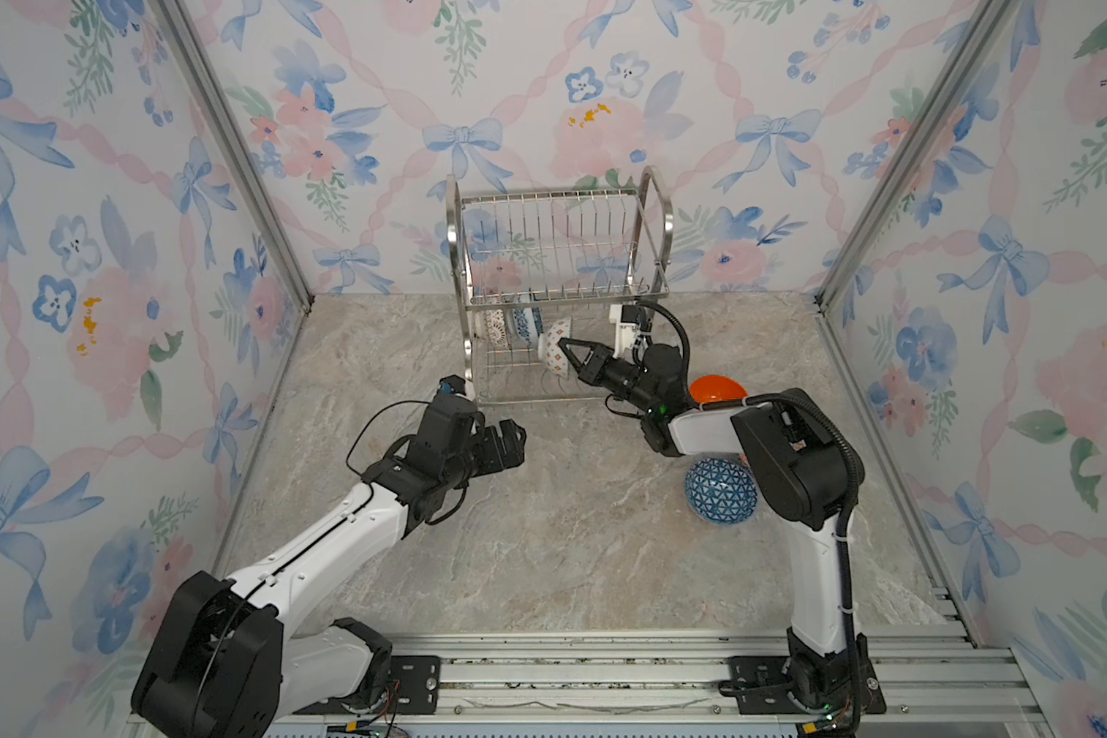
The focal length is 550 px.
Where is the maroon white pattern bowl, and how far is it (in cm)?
(494, 321), 100.3 cm
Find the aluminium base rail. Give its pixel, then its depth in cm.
(498, 699), 75.3 cm
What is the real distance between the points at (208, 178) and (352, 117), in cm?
26.2
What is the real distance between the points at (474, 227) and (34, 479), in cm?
78.6
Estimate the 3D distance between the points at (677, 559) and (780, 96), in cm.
78.2
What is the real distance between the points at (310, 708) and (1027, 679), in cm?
98.9
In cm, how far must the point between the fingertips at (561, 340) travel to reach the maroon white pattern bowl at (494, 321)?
13.9
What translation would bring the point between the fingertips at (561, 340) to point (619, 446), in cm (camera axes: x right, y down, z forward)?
10.8, 19.2, 5.0
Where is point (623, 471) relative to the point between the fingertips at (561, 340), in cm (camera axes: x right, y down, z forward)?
10.9, 23.1, 1.9
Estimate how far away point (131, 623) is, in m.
0.736
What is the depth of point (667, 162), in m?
1.008
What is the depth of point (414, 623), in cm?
81.1
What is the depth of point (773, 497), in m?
0.592
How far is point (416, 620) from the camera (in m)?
0.813
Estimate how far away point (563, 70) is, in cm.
88.9
